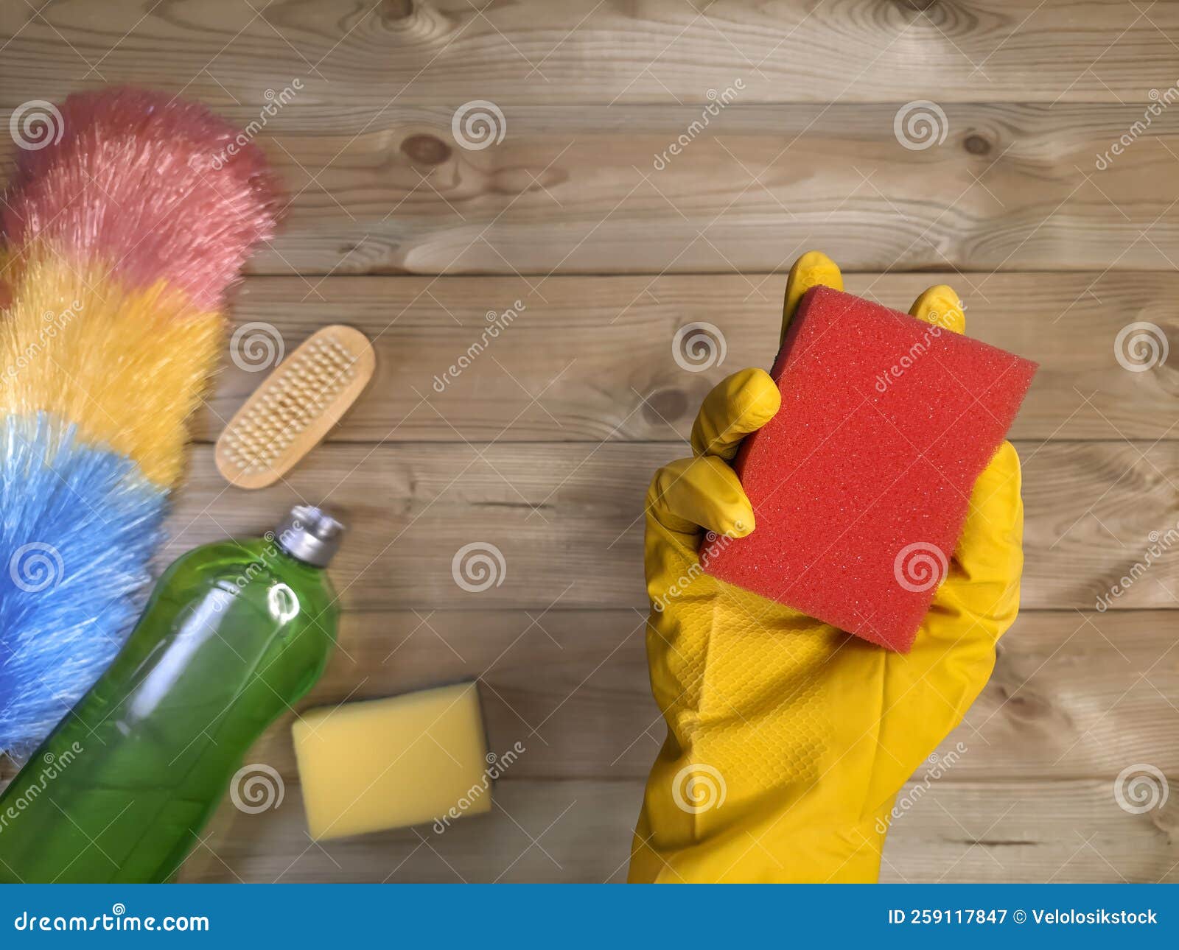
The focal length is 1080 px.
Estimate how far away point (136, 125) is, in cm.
44.9
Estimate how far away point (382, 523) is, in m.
0.449
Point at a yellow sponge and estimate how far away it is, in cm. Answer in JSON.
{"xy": [393, 761], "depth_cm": 43.0}
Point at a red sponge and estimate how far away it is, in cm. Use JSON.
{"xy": [868, 463], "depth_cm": 34.9}
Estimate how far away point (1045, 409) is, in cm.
45.1
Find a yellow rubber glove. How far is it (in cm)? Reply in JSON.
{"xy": [795, 675], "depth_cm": 40.6}
